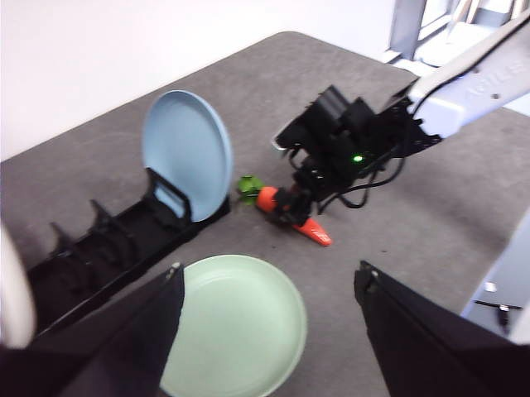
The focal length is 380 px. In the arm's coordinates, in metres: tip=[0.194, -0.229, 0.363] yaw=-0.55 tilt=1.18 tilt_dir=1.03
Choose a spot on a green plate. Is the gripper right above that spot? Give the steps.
Green plate: pixel (240, 342)
Going straight down, the gripper lands: below the image
Gap right in the image ~ -0.044 m
Gap up in the image ~ 0.145 m
Image right, in the arm's axes = (cos(yaw), sin(yaw)) = (cos(-0.55), sin(-0.55)) = (0.853, -0.523)
Image up, in the arm's axes = (-sin(yaw), cos(yaw)) = (0.523, 0.853)
Move = gap right * image right + gap up * image up = -0.044 * (0.853, -0.523) + 0.145 * (0.523, 0.853) = (0.038, 0.147) m
Goal = tip + move = (0.194, -0.229) + (0.038, 0.147) = (0.232, -0.082) m
Distance to move = sqrt(0.038**2 + 0.147**2) = 0.152 m
Lined up (within 0.02 m)? 0.152 >= 0.02, so no
